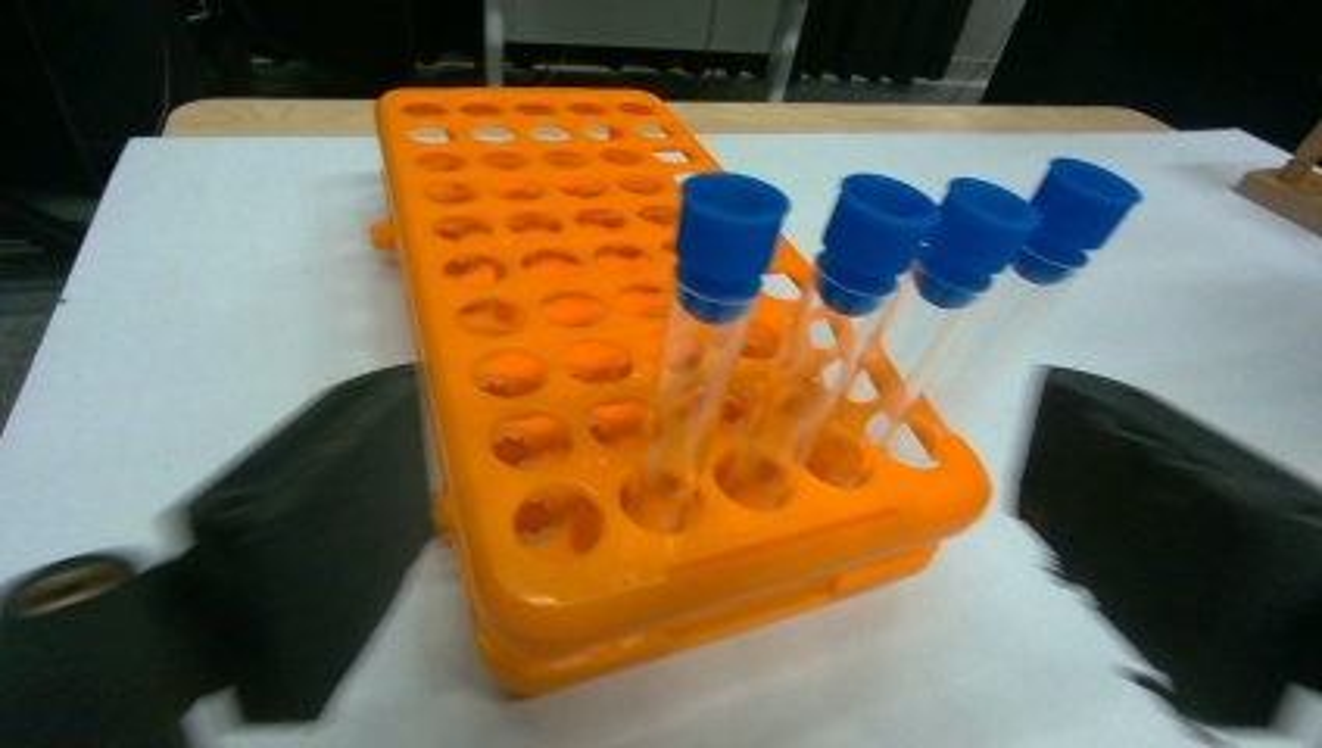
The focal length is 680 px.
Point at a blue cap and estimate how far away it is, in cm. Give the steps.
Location: (883, 219)
Edges: (835, 309), (900, 181)
Span in pixels = √((900 − 835)² + (309 − 181)²) = 144 px
Physical span ≈ 2.3 cm
Depth = focal length × physical span ÷ span in pixels = 680 × 2.3 ÷ 144 = 10.9 cm
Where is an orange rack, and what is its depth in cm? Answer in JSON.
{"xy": [534, 176], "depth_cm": 24.3}
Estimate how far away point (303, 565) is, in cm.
6.3
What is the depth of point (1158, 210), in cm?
42.9
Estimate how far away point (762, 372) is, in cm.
18.3
